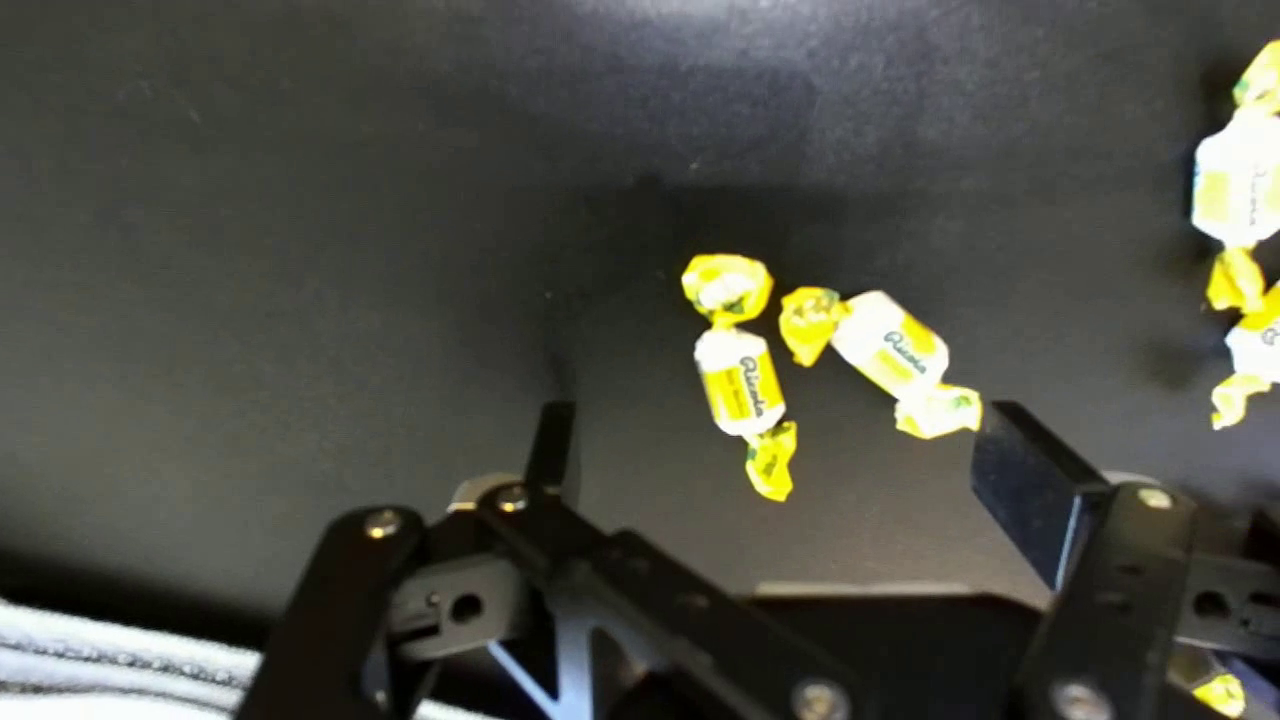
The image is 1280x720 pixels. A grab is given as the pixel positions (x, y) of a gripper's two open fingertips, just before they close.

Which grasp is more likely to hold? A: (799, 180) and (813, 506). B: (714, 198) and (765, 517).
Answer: B

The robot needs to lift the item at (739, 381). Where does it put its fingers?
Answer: [[713, 208], [766, 510]]

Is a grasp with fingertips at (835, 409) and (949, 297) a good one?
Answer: Yes

